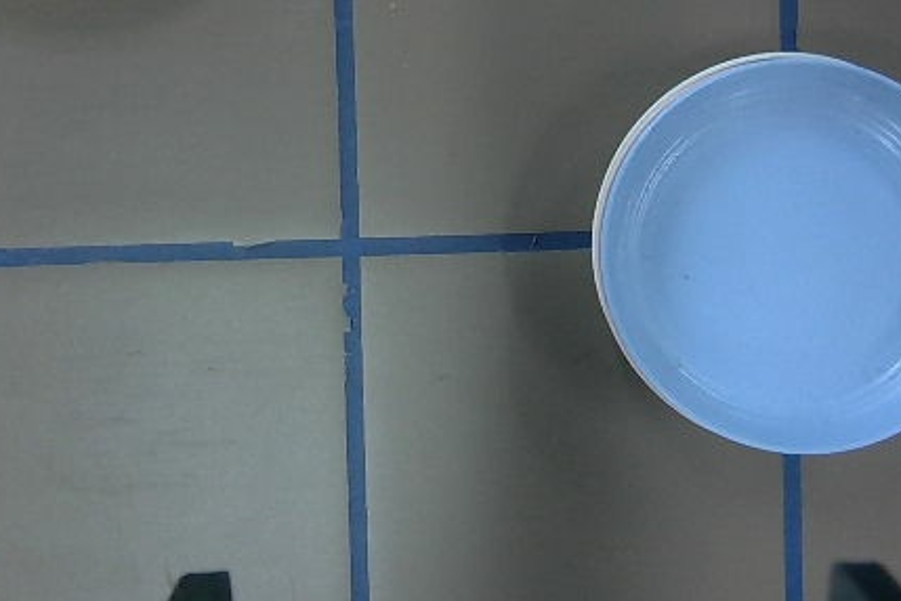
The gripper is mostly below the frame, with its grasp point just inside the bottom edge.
(1) How far sideways must you move the gripper to be aligned with the blue plate at 801,234?
A) 181 millimetres left
B) 181 millimetres right
Solution: B
(2) What's the vertical misalignment between the gripper heading and the blue plate at 801,234, seen in the wrist cam?
A) 20 millimetres up
B) 20 millimetres down
Solution: A
(3) How far is the blue plate at 801,234 in front of your fingers, counting only the gripper's forward direction?
A) 378 millimetres
B) 615 millimetres
Solution: A
